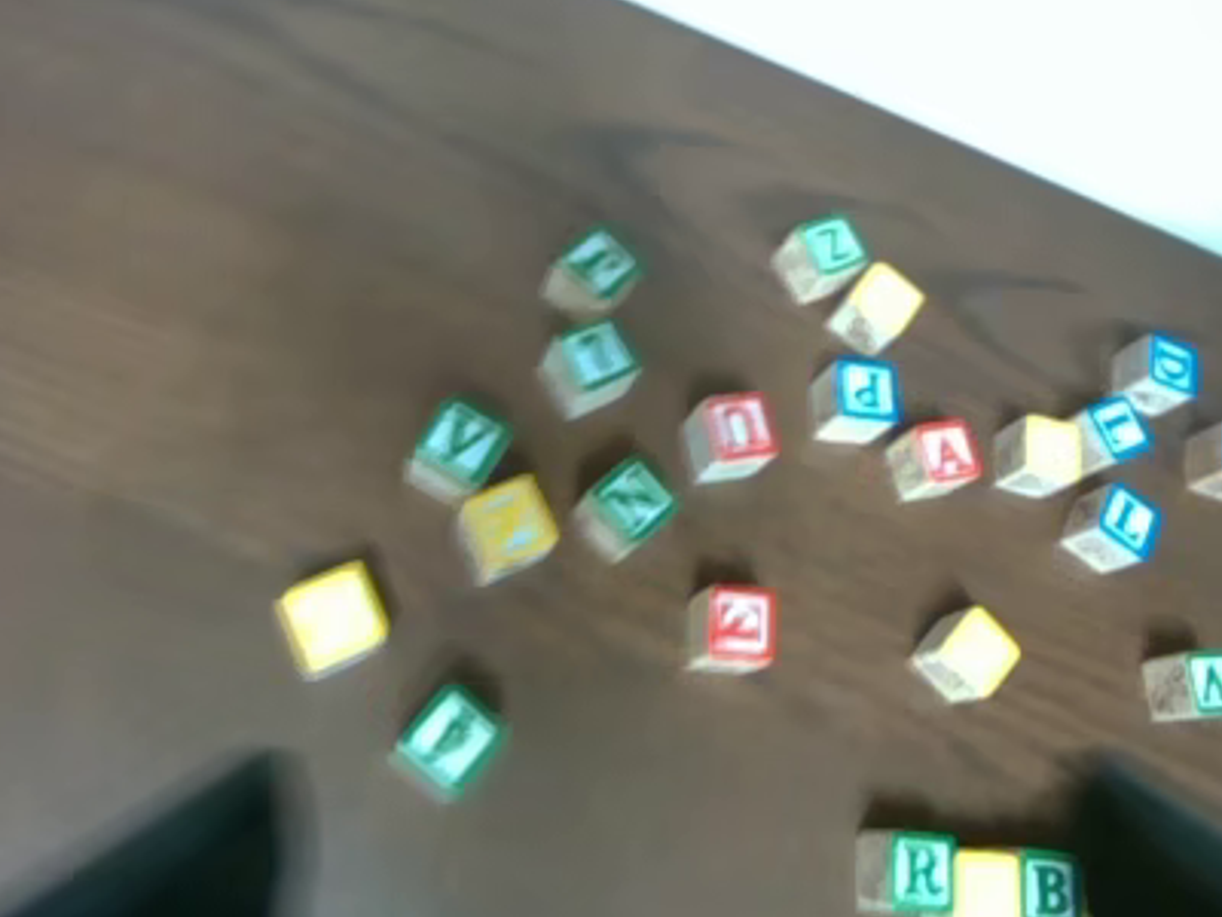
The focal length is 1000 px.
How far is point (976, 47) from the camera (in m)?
0.52
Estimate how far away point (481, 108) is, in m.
0.49
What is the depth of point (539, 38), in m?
0.52
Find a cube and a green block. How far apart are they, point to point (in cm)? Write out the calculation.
Cube: pixel (331, 609), depth ≈ 36.8 cm
Green block: pixel (447, 747), depth ≈ 36.5 cm
Difference across the image ≈ 6.7 cm
Depth difference = 36.8 - 36.5 = 0.3 cm
Distance = √(difference across the image² + depth difference²) = √(6.7² + 0.3²) = 6.7 cm
